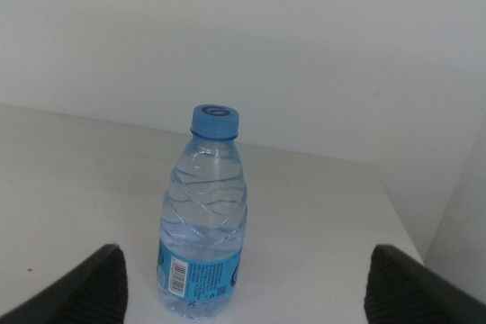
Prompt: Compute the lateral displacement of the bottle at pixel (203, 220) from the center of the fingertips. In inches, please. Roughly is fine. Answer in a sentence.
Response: The sideways correction needed to align the end effector with the bottle at pixel (203, 220) is 1 in left.

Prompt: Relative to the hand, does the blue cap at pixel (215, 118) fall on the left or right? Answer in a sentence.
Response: With the gripper as reference, the blue cap at pixel (215, 118) sits to the left.

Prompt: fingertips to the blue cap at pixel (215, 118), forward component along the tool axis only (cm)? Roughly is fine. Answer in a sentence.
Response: The approach depth from the fingertips to the blue cap at pixel (215, 118) is about 16 cm.

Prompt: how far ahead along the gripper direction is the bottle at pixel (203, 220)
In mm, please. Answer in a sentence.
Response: Measured along the approach axis, the fingertips are short of the bottle at pixel (203, 220) by 146 mm.

